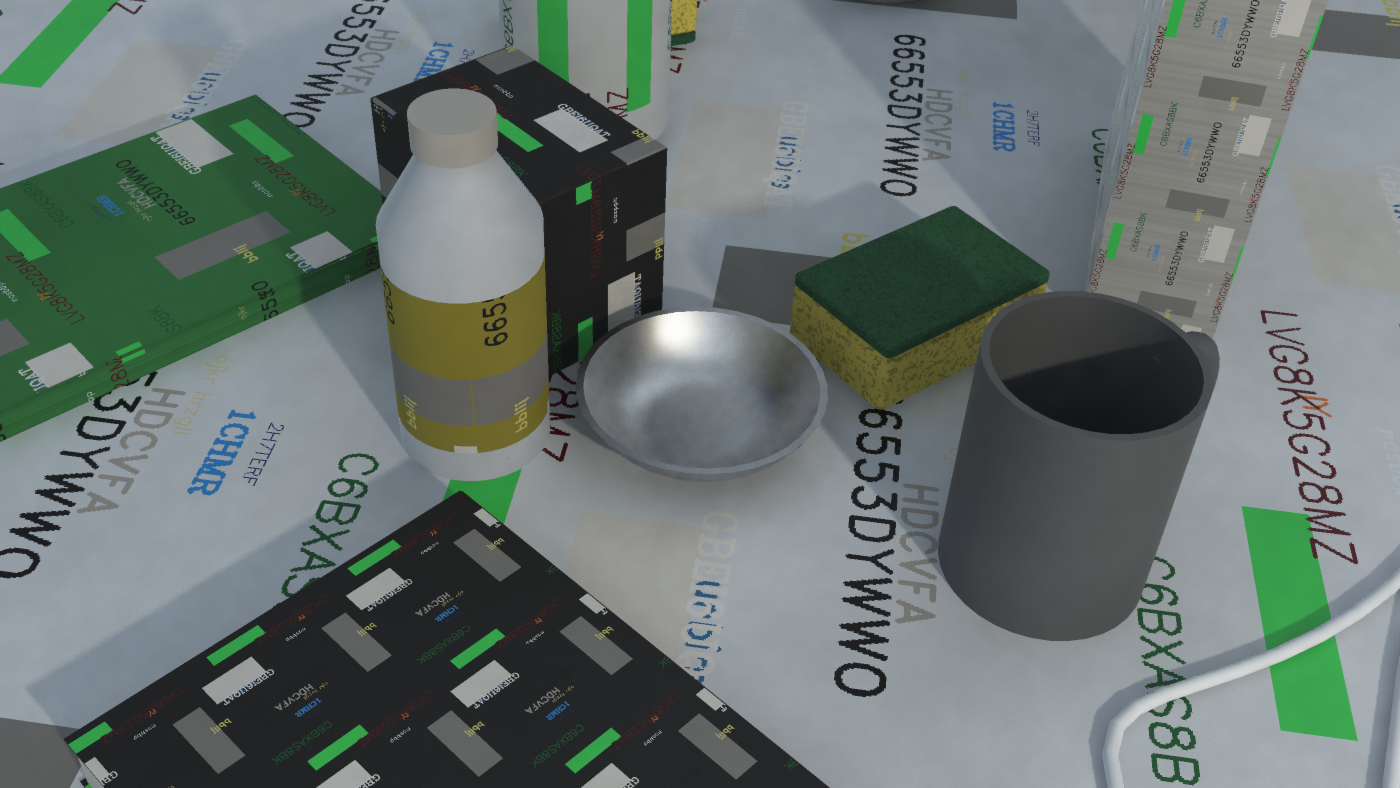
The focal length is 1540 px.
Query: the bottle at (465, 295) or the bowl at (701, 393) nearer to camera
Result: the bottle
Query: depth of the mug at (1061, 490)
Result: about 50.2 centimeters
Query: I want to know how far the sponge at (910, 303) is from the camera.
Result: about 63.6 centimeters
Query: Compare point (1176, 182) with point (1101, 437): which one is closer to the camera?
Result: point (1101, 437)
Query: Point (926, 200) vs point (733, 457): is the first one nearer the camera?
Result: no
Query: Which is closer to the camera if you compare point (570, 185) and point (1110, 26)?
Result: point (570, 185)
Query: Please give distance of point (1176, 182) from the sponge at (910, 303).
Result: about 11.9 centimeters
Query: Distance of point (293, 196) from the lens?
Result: about 71.0 centimeters
